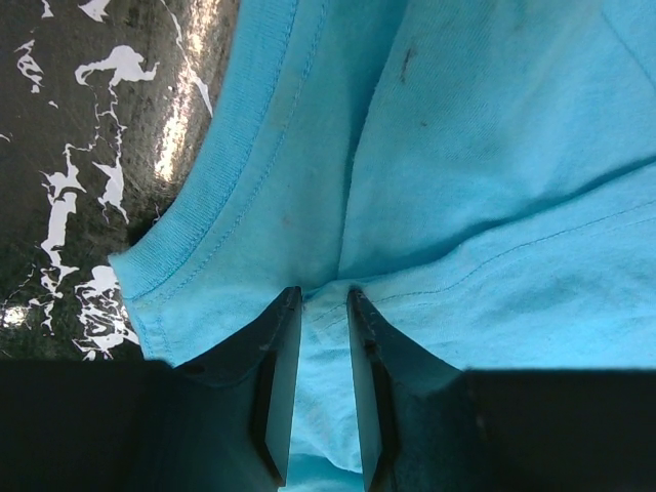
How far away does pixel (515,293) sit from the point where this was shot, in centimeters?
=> 15.0cm
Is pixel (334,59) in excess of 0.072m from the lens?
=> yep
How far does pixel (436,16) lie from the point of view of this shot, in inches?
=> 4.0in
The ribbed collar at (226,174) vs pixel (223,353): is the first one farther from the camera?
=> yep
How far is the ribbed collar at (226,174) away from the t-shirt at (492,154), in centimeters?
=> 8.2cm
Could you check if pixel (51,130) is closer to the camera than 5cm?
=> nope
